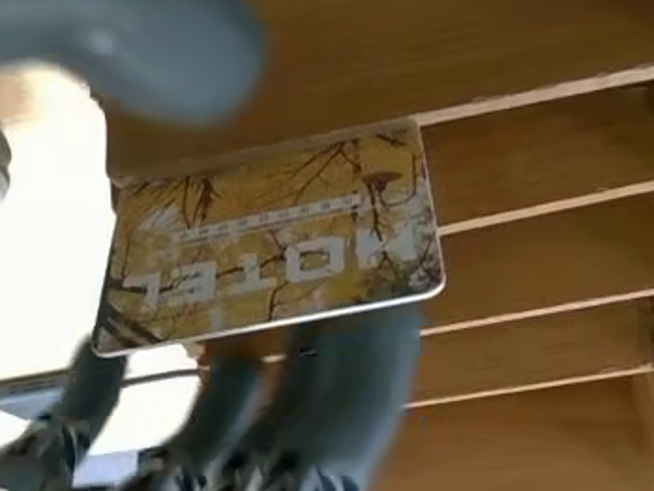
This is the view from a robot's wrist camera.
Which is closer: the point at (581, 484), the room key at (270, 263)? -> The room key at (270, 263), I think.
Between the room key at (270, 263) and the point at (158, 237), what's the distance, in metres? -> I get 0.025 metres.
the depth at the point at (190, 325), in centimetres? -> Roughly 12.6 centimetres from the viewpoint.
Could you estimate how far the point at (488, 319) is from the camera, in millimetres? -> About 178 millimetres.
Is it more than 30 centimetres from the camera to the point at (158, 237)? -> No
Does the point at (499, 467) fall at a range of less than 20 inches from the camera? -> Yes
